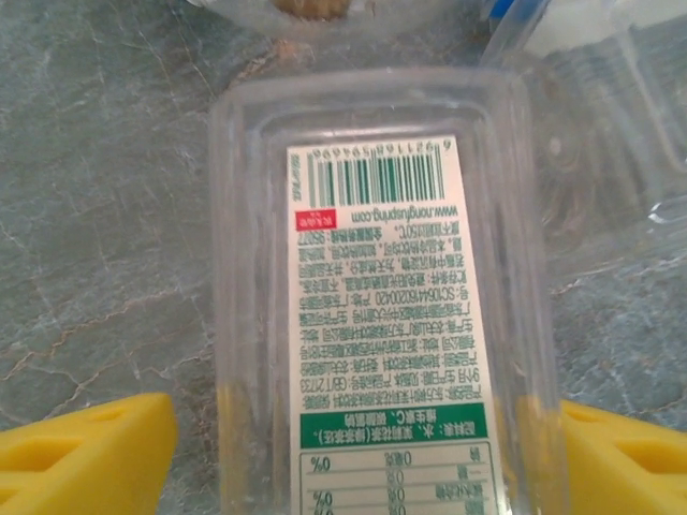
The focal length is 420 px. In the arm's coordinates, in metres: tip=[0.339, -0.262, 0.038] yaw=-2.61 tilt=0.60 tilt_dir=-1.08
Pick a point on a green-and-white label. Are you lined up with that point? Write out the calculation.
Green-and-white label: pixel (394, 423)
Where the gripper would land if lowered straight down: (343, 414)
Offset right in the image ≈ 0.007 m
Offset up in the image ≈ 0.006 m, ignoring height (the point only appears below the landing spot because of the viewpoint)
Image right, in the arm's axes = (cos(yaw), sin(yaw)) = (cos(-2.61), sin(-2.61)) = (-0.862, -0.507)
Image up, in the arm's axes = (-sin(yaw), cos(yaw)) = (0.507, -0.862)
Move = offset right * image right + offset up * image up = 0.007 * (-0.862, -0.507) + 0.006 * (0.507, -0.862) = (-0.003, -0.009) m
New position = tip + move = (0.339, -0.262) + (-0.003, -0.009) = (0.336, -0.271) m
Distance to move = sqrt((-0.003)^2 + (-0.009)^2) = 0.009 m
Lined up (within 0.02 m)? 0.009 < 0.02, so yes
